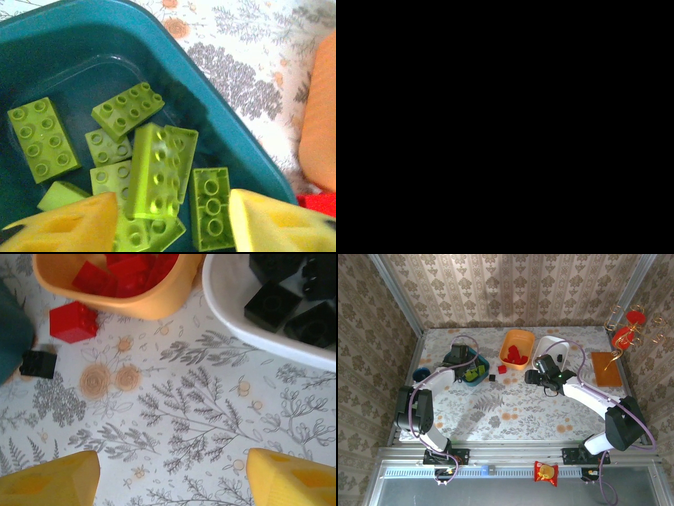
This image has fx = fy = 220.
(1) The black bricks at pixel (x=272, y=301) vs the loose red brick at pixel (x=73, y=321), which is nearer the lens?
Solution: The black bricks.
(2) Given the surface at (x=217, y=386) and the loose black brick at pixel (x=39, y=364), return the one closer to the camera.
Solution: The surface at (x=217, y=386).
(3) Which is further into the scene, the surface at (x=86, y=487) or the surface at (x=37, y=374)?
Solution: The surface at (x=37, y=374).
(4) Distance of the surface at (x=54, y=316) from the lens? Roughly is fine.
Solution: 242 millimetres.
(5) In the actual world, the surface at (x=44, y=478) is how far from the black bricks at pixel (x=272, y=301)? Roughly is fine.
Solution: 191 millimetres.
